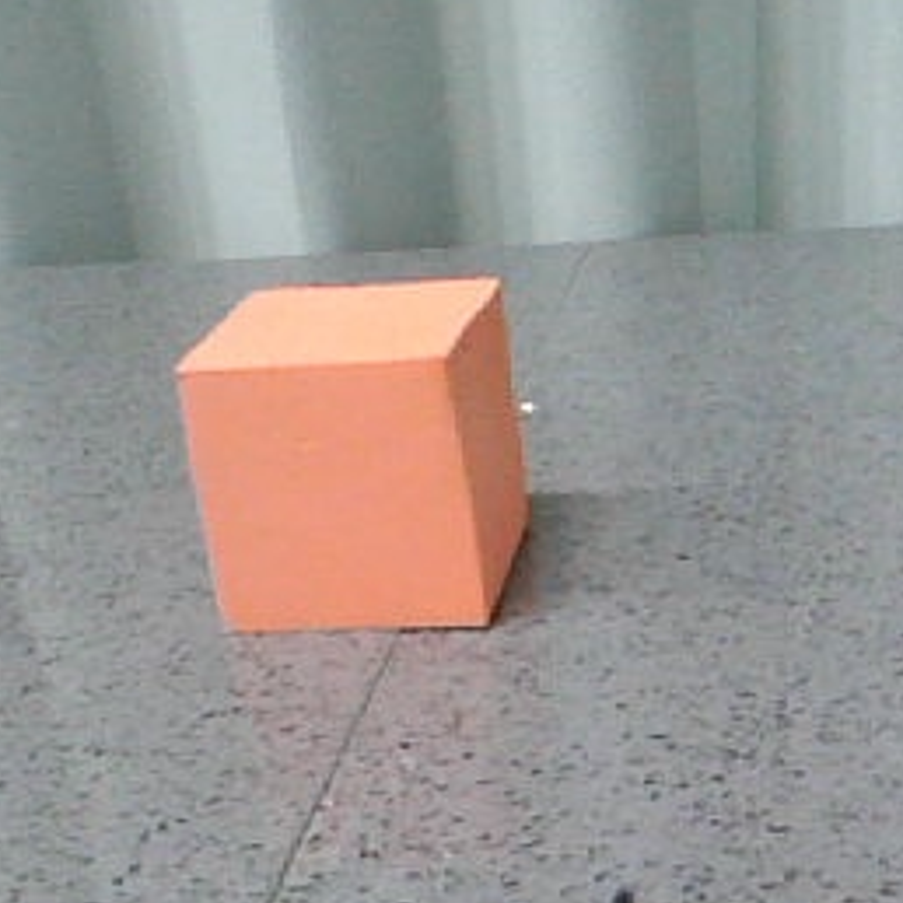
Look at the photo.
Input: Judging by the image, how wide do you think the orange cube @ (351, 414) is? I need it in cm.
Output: Maybe 7.6cm.
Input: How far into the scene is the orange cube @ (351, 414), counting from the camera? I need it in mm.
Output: I'd estimate 359mm.
